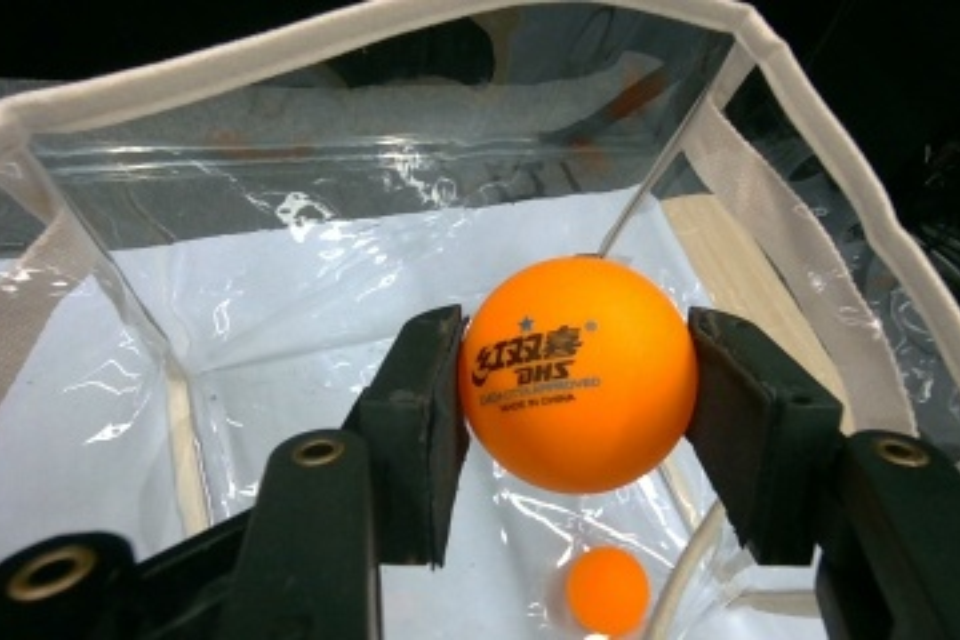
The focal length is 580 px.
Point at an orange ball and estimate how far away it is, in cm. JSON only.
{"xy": [577, 372], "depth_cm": 7.0}
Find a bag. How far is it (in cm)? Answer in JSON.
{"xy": [204, 310], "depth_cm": 31.3}
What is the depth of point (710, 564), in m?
0.319
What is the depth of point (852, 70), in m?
1.176
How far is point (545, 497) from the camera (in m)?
0.317
